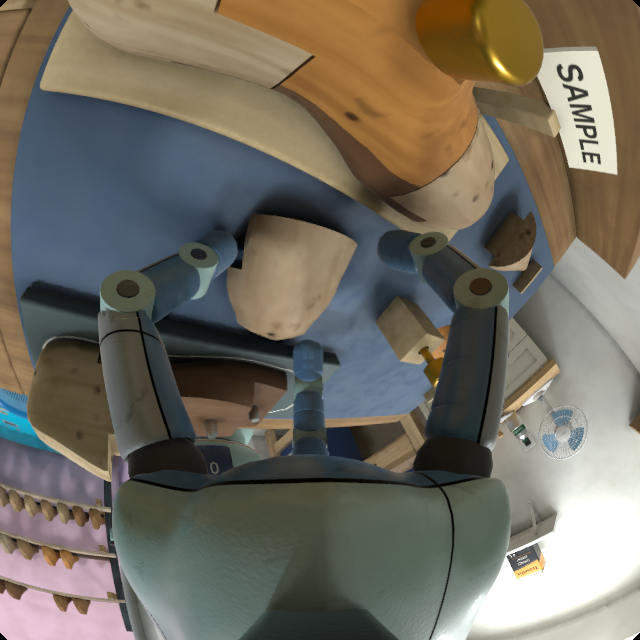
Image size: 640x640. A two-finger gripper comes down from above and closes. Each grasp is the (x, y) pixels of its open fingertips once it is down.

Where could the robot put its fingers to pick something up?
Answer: [[213, 301], [368, 237]]

